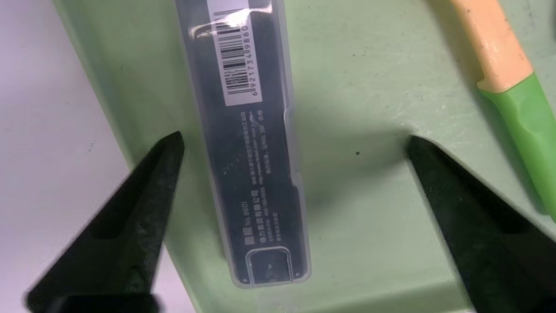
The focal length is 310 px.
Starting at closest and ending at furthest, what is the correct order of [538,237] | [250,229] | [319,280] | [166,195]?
1. [538,237]
2. [166,195]
3. [250,229]
4. [319,280]

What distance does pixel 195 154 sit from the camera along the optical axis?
0.418 feet

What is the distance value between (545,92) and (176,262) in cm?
17.5

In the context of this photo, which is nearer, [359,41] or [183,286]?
[359,41]

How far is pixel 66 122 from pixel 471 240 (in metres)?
0.15

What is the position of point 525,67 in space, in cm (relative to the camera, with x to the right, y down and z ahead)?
(8.5, -3.0, 10.5)

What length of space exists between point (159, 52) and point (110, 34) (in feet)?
0.06

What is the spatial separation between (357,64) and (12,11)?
130 mm

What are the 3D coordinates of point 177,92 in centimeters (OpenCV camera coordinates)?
(-3.9, -2.5, 11.9)

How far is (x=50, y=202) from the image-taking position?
0.450 feet

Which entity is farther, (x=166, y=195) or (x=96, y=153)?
(x=96, y=153)

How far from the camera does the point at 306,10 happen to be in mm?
110

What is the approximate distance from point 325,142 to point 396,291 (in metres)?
0.09

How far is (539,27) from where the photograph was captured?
0.369ft

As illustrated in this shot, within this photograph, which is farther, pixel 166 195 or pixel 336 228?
pixel 336 228

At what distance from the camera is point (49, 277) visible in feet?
0.21

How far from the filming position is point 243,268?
0.13 m

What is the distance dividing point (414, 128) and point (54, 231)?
0.555 feet

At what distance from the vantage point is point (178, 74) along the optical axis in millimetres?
117

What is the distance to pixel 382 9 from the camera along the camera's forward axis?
110mm

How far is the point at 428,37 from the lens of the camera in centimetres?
11.3

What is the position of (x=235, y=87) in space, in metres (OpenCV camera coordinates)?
(-0.014, -0.024, 0.104)

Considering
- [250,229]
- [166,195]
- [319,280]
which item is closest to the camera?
[166,195]
